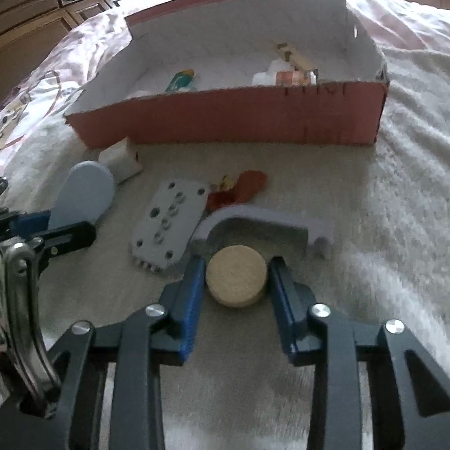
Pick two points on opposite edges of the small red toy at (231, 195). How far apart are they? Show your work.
Physical span ≈ 4.3 cm
Edges: (207, 211), (265, 174)
Span in the image = √((265 − 207)² + (211 − 174)²) = 69 px
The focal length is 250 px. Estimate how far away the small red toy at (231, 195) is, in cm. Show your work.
Depth = focal length × physical span / span in the image = 250 × 4.3 / 69 = 15.6 cm
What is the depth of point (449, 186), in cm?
12.3
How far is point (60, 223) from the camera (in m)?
0.156
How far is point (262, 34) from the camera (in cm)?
24.5
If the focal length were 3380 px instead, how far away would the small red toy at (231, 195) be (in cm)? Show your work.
Depth = focal length × physical span / span in the image = 3380 × 4.3 / 69 = 210.6 cm
